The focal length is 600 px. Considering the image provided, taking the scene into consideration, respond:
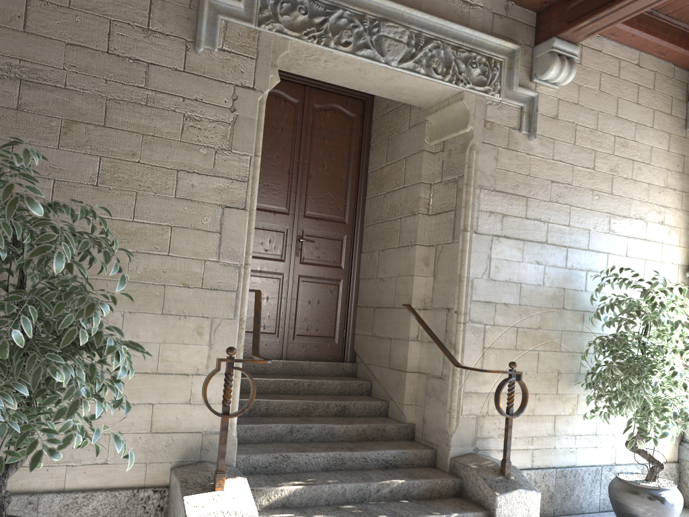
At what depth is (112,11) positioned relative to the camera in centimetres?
268

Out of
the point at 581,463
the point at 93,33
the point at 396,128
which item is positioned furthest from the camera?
the point at 396,128

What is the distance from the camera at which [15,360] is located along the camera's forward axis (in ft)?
5.80

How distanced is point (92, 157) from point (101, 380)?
3.67 ft

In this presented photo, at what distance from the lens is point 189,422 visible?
2.81 metres

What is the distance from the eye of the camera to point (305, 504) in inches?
116

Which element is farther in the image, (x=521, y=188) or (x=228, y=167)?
(x=521, y=188)

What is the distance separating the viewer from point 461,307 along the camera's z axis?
11.5 ft

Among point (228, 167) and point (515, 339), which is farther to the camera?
point (515, 339)

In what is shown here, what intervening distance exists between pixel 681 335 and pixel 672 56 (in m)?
2.07

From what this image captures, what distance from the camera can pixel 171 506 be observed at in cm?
267

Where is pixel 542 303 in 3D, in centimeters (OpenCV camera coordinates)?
(125, 11, 376)

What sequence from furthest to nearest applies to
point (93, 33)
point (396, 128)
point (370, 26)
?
1. point (396, 128)
2. point (370, 26)
3. point (93, 33)

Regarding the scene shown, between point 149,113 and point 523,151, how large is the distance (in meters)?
2.23

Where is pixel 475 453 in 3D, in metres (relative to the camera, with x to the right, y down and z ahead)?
(0.77, 0.99, 3.52)

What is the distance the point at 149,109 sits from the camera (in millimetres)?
2746

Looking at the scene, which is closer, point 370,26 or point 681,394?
point 370,26

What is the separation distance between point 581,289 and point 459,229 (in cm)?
99

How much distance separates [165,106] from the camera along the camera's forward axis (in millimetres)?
2777

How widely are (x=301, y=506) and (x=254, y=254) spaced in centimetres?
187

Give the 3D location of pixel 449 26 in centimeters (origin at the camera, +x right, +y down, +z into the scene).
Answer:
(60, -149, 343)

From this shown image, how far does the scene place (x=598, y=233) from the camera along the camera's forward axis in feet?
13.1

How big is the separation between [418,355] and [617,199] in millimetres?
1746
